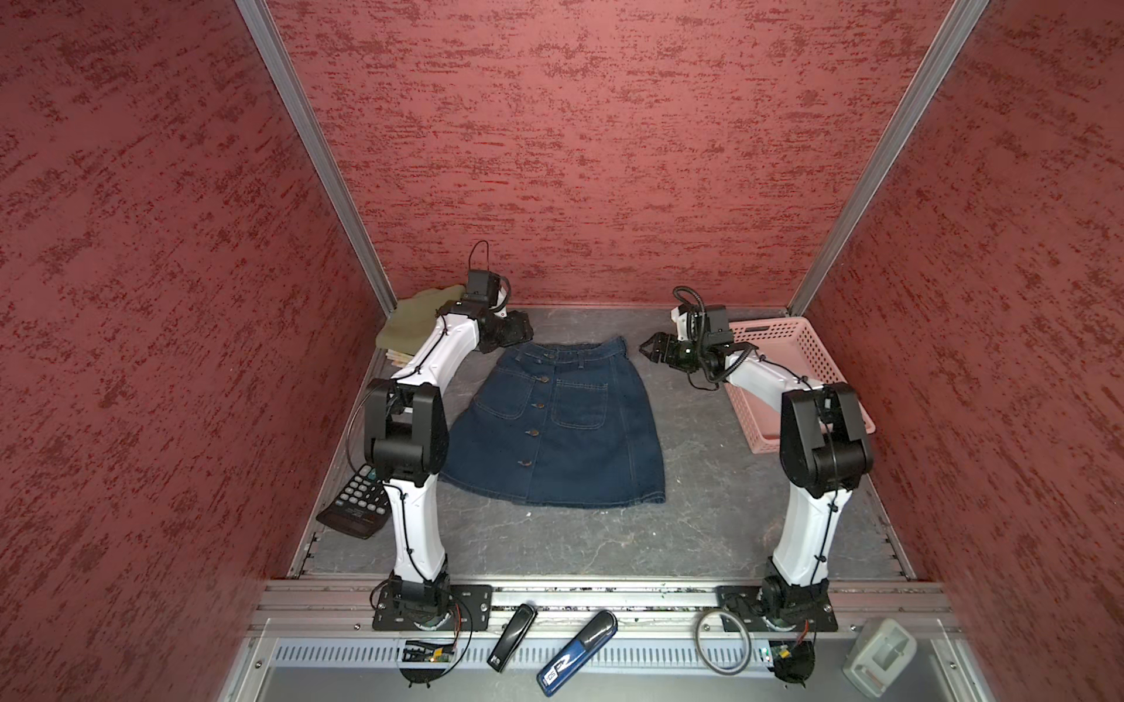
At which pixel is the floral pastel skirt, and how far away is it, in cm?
(392, 354), 109.4 cm
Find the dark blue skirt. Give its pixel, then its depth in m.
(567, 423), 0.986 m
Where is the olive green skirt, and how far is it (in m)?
(410, 320), 1.151 m
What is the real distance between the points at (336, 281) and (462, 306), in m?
0.466
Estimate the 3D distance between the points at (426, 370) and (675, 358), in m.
0.531
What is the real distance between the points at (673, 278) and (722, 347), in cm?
47.5
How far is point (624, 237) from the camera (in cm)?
108.3
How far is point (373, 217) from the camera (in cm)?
104.6
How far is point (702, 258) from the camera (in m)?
1.141
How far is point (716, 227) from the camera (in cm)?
106.6
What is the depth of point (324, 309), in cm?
94.7
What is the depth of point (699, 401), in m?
1.042
